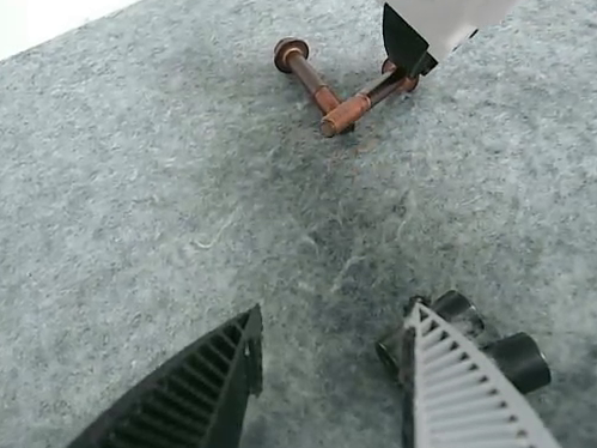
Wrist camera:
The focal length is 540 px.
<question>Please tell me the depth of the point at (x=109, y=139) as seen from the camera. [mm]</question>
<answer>Close to 304 millimeters.</answer>
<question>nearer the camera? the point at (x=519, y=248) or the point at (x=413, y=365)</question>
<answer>It looks like the point at (x=413, y=365) is nearer.</answer>
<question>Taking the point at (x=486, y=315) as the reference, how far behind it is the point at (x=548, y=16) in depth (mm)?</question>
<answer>Depth difference is 98 millimeters.</answer>
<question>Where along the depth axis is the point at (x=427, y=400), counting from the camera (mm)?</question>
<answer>Its depth is about 101 millimeters.</answer>
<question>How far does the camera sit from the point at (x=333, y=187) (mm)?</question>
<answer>The point at (x=333, y=187) sits about 247 millimeters away.</answer>
